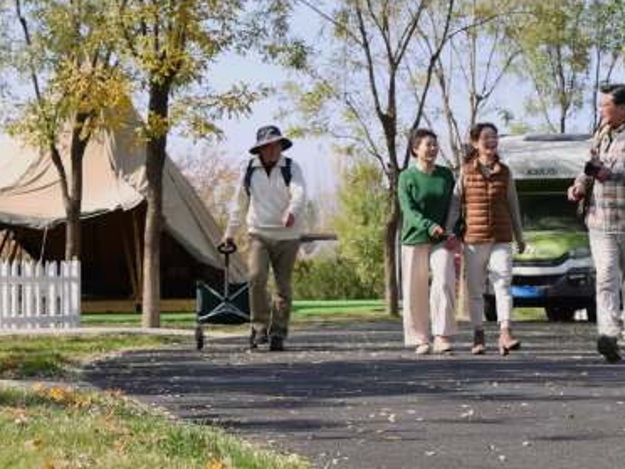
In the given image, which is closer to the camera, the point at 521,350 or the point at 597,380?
the point at 597,380

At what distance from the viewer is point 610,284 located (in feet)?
40.6

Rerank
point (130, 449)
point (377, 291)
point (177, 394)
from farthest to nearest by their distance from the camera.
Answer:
point (377, 291), point (177, 394), point (130, 449)

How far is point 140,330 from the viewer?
850 inches

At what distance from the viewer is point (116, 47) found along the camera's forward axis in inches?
872

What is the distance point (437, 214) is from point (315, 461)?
747 cm

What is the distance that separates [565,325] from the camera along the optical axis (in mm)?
23515

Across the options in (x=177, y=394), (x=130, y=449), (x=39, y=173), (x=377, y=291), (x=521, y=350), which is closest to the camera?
(x=130, y=449)

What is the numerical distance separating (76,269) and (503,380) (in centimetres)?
1394

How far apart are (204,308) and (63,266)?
27.1ft

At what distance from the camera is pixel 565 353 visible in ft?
45.2

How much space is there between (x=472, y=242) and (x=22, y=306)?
36.1ft

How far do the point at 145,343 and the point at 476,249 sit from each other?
4.85m

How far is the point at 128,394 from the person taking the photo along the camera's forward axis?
10131 mm

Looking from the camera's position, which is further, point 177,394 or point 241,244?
point 241,244

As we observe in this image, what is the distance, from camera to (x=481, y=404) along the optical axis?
8871mm

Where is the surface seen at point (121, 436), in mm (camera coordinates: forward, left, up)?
(6727, 776, -822)

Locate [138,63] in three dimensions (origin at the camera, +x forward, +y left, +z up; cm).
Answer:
(2115, 223, 220)

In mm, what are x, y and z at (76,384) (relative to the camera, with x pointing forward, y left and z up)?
(10829, 1544, -980)

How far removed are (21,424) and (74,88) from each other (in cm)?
1489

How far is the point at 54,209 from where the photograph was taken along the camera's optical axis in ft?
115

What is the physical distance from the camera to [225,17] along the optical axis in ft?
71.8

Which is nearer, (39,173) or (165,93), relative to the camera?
(165,93)
